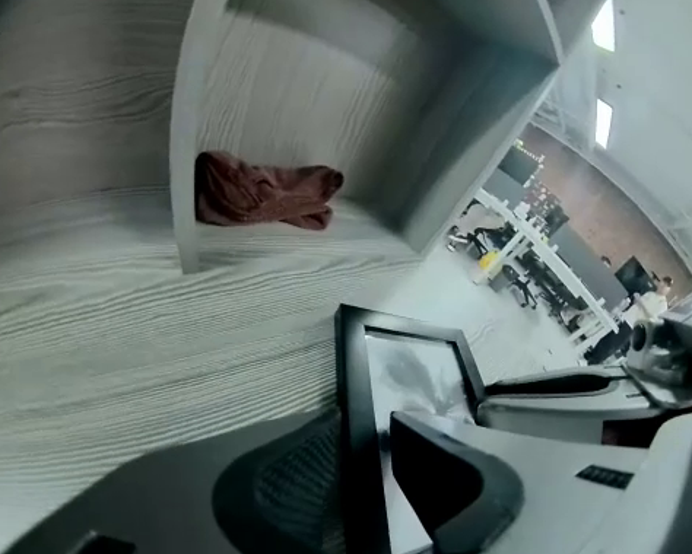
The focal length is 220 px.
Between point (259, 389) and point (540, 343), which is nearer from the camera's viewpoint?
point (259, 389)

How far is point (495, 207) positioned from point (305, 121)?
91.56 inches

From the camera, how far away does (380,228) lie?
28.5 centimetres

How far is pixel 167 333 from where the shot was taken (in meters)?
0.101

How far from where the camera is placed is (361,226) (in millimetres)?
267

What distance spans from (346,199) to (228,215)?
185mm

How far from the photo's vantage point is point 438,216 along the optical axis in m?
0.254

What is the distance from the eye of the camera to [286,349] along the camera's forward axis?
0.402 ft

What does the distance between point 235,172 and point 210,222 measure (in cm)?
4.5

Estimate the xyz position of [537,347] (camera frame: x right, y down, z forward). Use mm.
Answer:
(2137, 765, 1843)

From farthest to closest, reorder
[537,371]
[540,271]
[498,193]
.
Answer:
[540,271]
[498,193]
[537,371]

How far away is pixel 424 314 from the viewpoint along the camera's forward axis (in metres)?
0.193

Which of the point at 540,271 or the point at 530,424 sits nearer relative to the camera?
the point at 530,424

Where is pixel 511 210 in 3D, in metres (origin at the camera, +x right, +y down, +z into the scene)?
(1.603, -0.693, 1.785)

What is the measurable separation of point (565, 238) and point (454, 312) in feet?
7.713

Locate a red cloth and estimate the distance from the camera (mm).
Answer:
[269,193], 187 mm

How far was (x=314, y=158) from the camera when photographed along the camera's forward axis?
25.0 centimetres

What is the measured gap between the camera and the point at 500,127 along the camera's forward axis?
177mm
